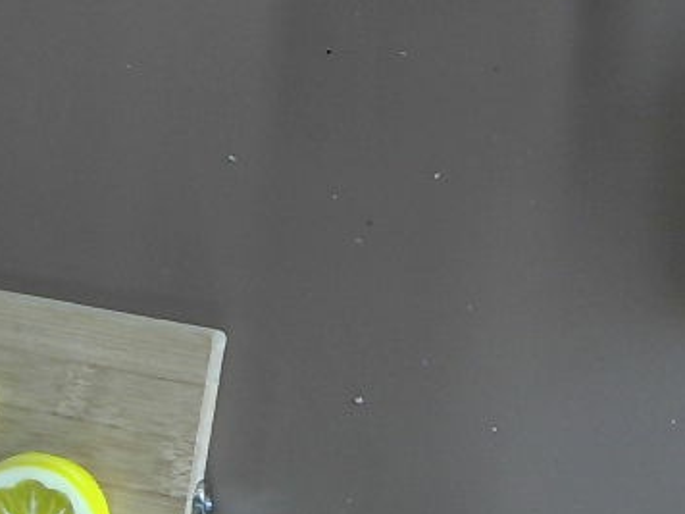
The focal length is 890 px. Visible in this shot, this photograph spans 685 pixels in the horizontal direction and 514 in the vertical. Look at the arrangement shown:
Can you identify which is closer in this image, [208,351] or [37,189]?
[208,351]

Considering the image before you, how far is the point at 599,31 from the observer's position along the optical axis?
35.1 centimetres

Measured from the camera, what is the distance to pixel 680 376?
35.0 cm

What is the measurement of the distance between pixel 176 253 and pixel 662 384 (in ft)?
0.671

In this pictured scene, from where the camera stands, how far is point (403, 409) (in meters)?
0.366

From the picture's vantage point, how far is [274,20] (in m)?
0.370

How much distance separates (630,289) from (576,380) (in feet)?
0.138

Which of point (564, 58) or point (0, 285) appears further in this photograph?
point (0, 285)

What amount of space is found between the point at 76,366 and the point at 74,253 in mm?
48

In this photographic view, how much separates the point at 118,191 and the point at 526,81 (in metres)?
0.177

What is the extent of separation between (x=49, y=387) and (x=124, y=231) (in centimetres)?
6.9

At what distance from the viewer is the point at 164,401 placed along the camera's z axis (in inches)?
14.29

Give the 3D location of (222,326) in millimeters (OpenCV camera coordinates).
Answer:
(-50, 28, 376)

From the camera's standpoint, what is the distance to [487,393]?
361 millimetres

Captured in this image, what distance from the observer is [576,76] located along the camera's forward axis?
0.352m

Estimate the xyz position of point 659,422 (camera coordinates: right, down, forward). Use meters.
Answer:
(0.125, 0.065, 0.351)

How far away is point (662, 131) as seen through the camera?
34.8 cm

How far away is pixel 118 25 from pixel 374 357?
17.7 cm

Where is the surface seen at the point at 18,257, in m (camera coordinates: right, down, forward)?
(-0.137, 0.000, 0.387)

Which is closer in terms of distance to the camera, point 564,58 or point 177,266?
point 564,58

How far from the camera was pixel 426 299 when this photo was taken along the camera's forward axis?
1.192 feet
